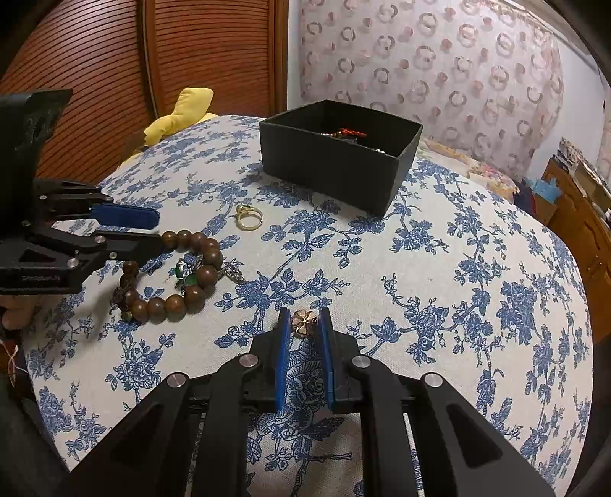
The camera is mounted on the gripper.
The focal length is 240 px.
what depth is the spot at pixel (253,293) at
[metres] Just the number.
0.142
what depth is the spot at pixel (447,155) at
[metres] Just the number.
0.972
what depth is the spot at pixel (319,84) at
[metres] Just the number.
1.735
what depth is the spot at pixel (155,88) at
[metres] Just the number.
0.544
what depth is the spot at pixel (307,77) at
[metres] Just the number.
1.724
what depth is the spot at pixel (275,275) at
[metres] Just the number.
0.150
